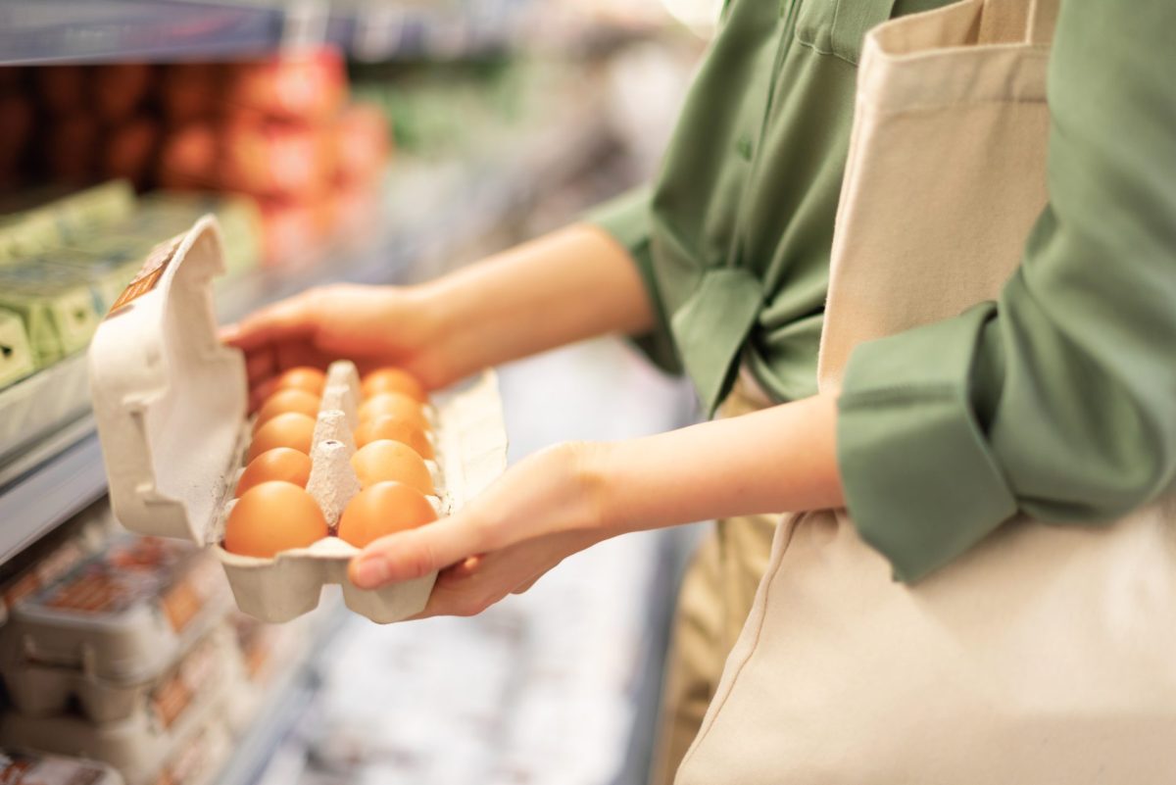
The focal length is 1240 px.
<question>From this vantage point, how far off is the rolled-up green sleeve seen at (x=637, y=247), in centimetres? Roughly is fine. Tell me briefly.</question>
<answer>81cm or so.</answer>
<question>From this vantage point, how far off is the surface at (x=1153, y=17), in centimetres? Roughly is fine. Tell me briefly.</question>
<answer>50cm or so.</answer>
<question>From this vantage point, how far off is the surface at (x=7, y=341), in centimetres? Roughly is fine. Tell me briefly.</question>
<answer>66cm or so.</answer>
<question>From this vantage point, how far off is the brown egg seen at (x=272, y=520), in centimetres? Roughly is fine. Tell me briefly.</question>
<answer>58cm or so.</answer>
